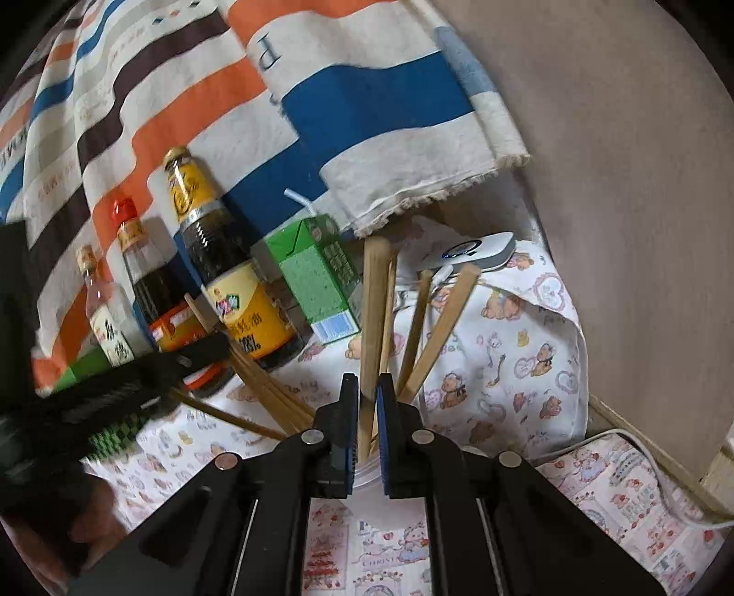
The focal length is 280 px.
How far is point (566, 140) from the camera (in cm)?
12.5
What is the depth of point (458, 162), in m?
0.184
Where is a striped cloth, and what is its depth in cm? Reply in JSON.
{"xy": [360, 106], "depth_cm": 14.8}
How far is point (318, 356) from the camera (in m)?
0.238
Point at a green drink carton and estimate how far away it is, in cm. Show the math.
Position in the image: (309, 253)
Edges: (295, 222), (351, 334)
Apparent size = sqrt((351 - 295)^2 + (334 - 222)^2) = 125 px
Actual size ≈ 10.6 cm
Depth = focal length * actual size / apparent size = 280 * 10.6 / 125 = 23.7 cm
